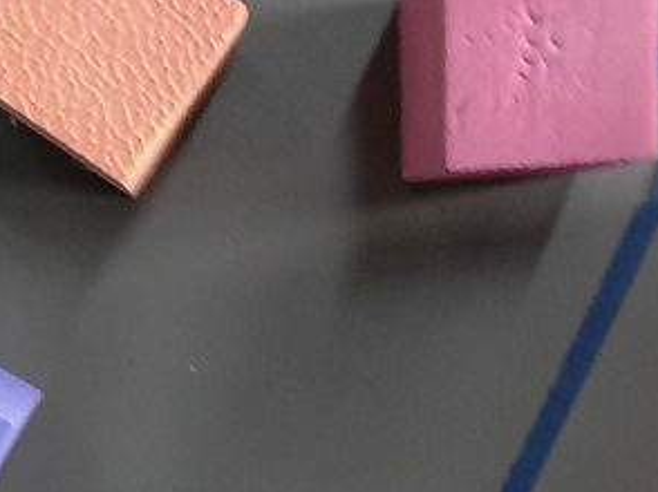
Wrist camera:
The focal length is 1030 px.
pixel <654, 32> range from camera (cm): 30.2
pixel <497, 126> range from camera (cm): 29.7
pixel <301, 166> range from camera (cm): 34.7
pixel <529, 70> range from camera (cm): 29.8
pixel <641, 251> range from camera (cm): 36.3
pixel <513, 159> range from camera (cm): 29.8
